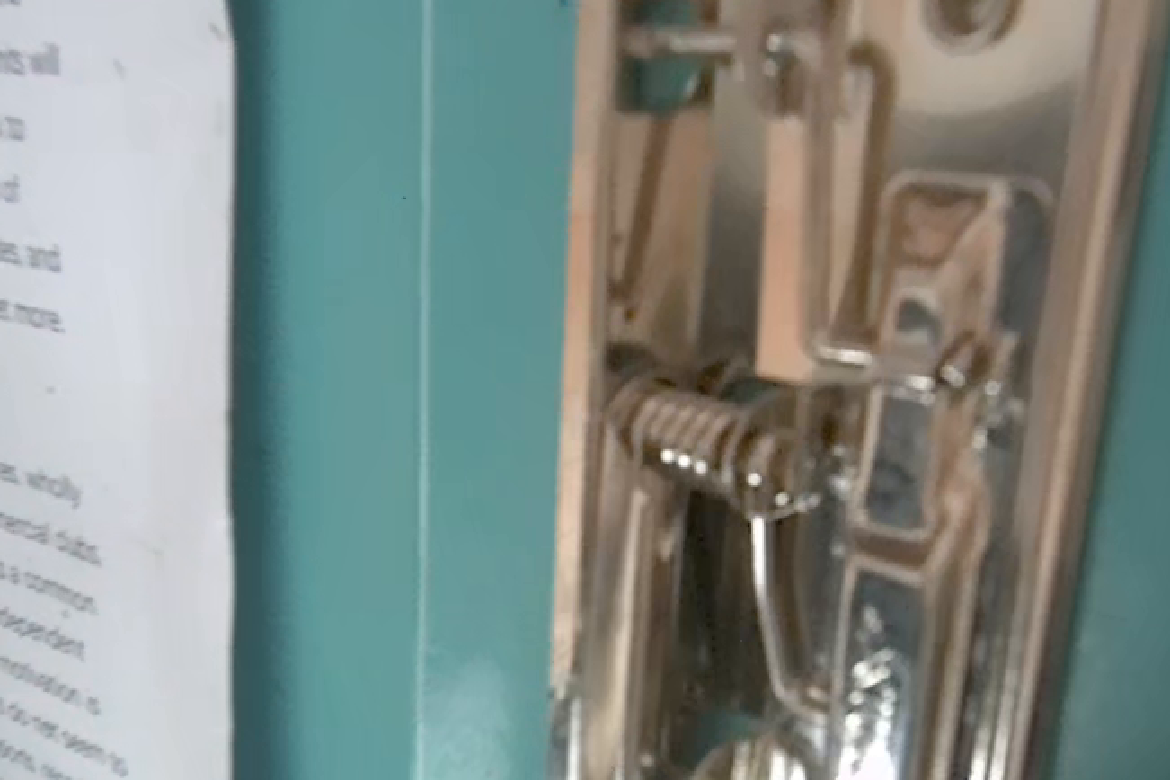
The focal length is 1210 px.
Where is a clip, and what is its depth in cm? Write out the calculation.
Location: (849, 583)
Edge pixels: (559, 546), (1070, 630)
Size in the image = √((1070 - 559)² + (630 - 546)²) = 518 px
Physical size ≈ 3.5 cm
Depth = focal length × physical size / size in the image = 1210 × 3.5 / 518 = 8.2 cm
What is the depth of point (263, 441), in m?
0.116
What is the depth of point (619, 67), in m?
0.077
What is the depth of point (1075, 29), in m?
0.065
